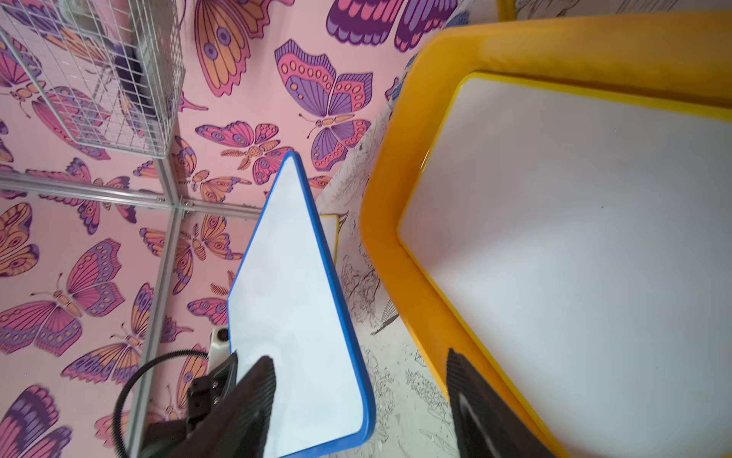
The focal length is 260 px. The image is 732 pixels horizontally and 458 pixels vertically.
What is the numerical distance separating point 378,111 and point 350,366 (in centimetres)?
47.6

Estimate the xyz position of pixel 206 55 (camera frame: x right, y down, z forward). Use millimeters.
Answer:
(-244, -250, 409)

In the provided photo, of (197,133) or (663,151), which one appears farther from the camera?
(197,133)

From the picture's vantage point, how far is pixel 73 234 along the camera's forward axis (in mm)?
670

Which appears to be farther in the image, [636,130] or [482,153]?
[482,153]

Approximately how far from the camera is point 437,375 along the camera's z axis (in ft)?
0.733

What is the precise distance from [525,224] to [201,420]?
0.465 metres

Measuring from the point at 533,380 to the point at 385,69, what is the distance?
44.5 cm

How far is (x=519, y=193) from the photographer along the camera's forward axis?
231 millimetres

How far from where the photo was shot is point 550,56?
7.56 inches

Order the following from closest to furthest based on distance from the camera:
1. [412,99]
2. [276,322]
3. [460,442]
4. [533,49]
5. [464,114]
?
[460,442] < [533,49] < [276,322] < [464,114] < [412,99]

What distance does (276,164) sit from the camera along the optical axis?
2.201ft

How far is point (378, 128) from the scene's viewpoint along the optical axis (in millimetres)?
502

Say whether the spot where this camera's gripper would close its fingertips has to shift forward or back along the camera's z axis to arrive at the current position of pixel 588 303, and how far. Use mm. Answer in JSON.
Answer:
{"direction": "forward", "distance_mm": 86}

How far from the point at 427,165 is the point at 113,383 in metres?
0.854

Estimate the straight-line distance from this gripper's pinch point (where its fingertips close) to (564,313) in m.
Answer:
0.182

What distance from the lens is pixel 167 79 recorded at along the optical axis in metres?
0.297

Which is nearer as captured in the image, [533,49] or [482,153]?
[533,49]

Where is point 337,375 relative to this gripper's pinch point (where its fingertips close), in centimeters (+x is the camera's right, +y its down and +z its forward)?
(-1.4, 3.5, 6.1)

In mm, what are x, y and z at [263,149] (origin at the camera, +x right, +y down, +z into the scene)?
(-232, -168, 619)

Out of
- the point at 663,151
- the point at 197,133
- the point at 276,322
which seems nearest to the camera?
the point at 663,151

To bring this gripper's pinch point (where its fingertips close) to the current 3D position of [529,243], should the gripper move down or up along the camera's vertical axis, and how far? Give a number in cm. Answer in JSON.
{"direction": "up", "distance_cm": 3.6}

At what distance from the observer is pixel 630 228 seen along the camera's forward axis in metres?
0.164

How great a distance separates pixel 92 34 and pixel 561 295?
1.338ft

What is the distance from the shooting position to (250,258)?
328 millimetres

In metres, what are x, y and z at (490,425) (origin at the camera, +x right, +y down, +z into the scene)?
(0.034, 0.048, 0.066)

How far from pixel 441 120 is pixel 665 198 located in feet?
0.717
